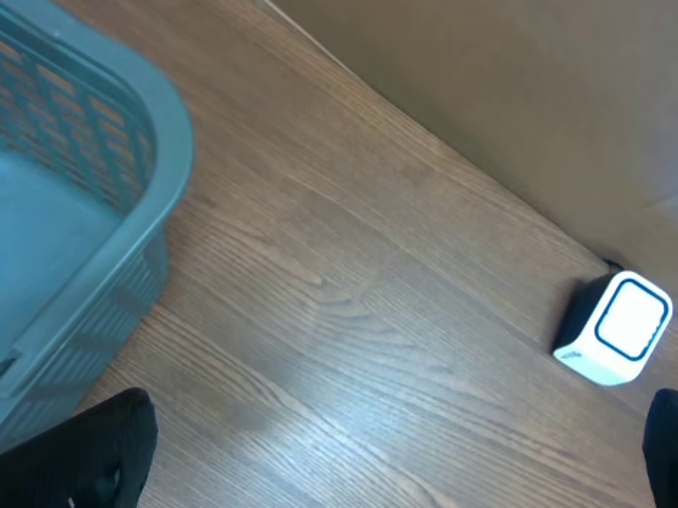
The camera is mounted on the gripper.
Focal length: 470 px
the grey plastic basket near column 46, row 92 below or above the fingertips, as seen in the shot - above
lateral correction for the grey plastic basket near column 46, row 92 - 0.228 m to the left
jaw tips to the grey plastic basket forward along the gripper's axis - 0.247 m
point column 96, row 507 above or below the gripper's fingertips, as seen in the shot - below
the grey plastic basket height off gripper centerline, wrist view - 0.031 m up
